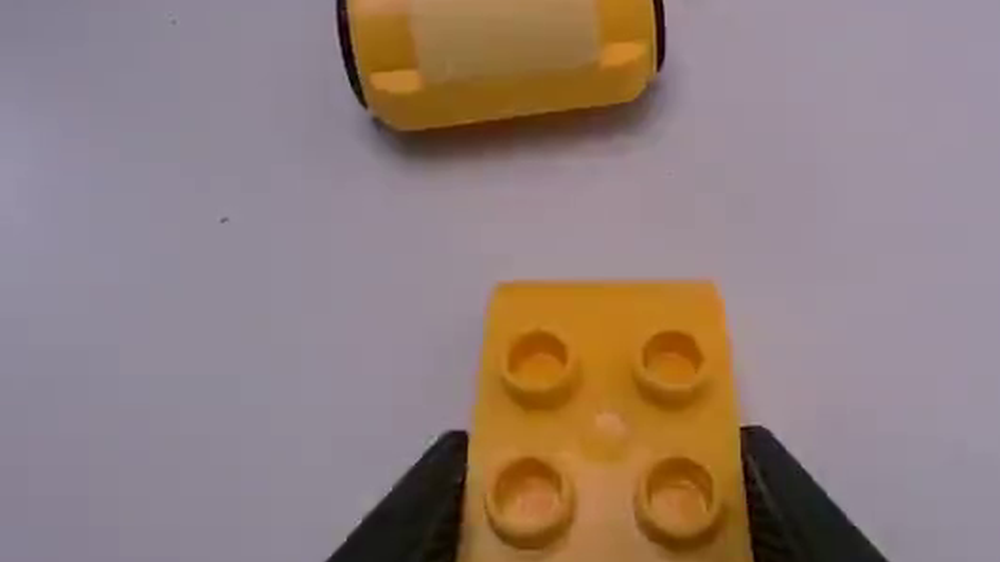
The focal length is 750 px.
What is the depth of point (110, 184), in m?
0.145
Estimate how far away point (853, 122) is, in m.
0.152
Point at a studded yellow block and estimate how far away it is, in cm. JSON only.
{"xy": [607, 513], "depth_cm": 8.1}
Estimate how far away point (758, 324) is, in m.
0.121
